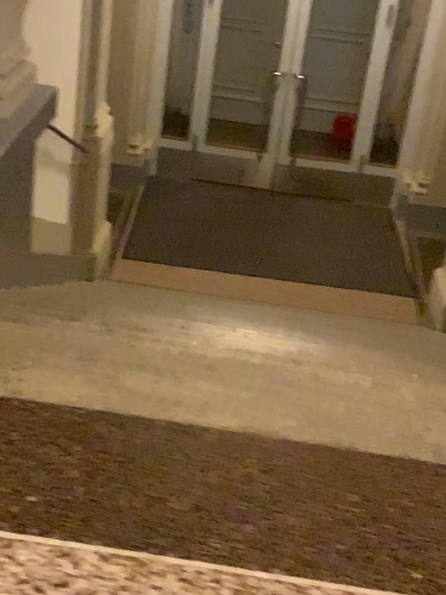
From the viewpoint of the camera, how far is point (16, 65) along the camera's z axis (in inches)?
181

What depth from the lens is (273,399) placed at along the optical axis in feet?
8.53

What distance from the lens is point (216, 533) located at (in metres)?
2.12

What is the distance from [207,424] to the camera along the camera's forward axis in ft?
8.06

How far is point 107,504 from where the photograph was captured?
2.16 m

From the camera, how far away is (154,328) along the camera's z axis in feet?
10.1

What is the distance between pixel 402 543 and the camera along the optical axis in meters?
2.17

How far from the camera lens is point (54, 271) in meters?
4.62

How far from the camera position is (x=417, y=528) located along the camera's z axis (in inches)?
87.2
